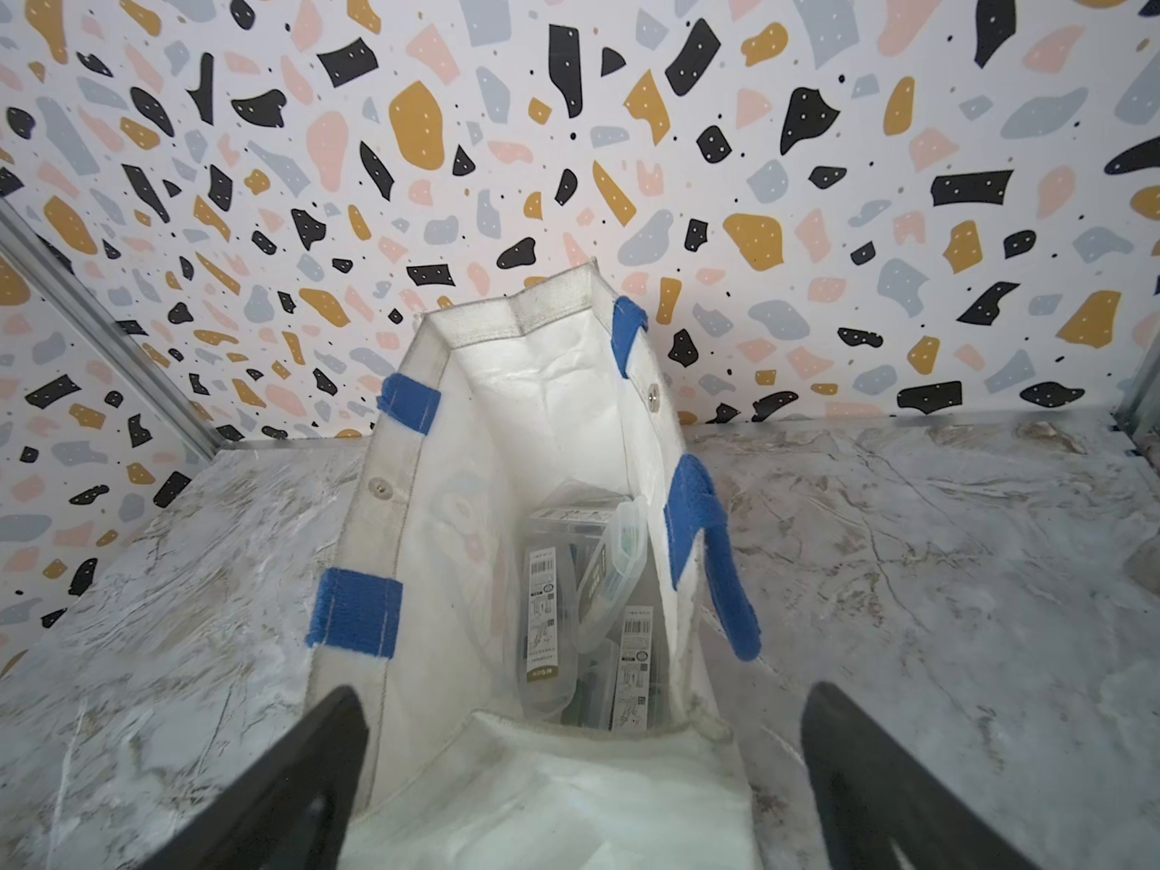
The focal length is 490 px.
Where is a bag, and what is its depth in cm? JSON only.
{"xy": [525, 403], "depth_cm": 40.2}
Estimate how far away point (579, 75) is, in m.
0.395
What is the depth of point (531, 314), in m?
0.365
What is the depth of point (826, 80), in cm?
36.2
